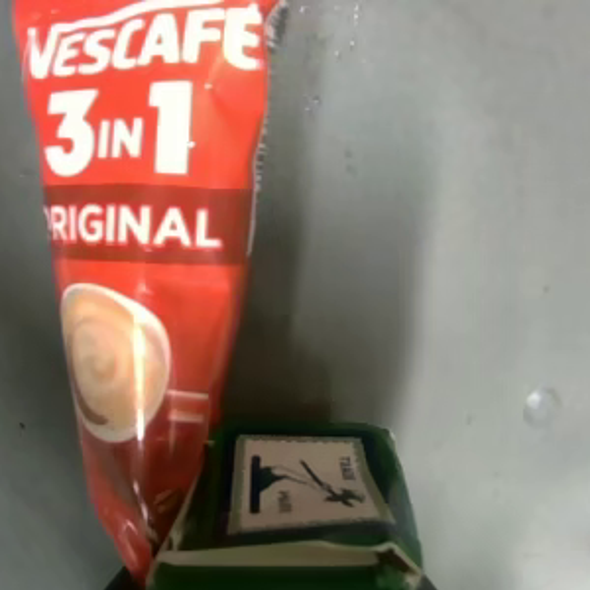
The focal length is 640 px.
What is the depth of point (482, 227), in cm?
9.2
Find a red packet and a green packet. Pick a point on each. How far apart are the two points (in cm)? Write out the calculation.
Red packet: pixel (142, 69), depth ~ 6.5 cm
Green packet: pixel (286, 577), depth ~ 6.6 cm
Difference in the image plane ~ 5.4 cm
Depth difference = 6.6 - 6.5 = 0.1 cm
Straight-line distance = sqrt(difference in the image plane**2 + depth difference**2) = sqrt(5.4**2 + 0.1**2) = 5.4 cm
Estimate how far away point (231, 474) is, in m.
0.08
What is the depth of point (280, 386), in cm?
9.4
